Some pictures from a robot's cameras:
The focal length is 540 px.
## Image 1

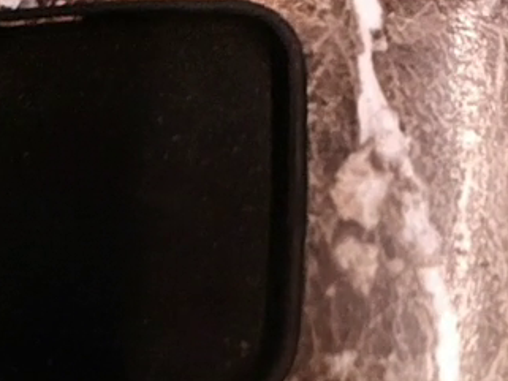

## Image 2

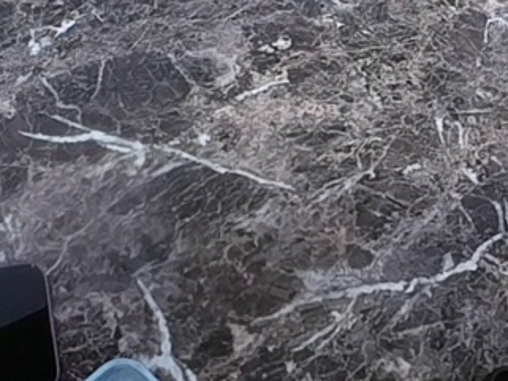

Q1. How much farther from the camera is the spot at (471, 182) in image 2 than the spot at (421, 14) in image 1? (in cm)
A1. 24.8 cm

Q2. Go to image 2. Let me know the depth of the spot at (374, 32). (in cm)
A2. 41.8 cm

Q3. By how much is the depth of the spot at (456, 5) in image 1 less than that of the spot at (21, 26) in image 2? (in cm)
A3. 25.7 cm

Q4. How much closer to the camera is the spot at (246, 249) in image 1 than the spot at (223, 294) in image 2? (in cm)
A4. 17.9 cm

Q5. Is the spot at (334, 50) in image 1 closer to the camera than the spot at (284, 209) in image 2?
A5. yes

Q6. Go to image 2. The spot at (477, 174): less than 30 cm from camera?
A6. no

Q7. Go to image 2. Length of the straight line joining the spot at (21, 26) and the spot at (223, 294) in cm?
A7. 24.8 cm

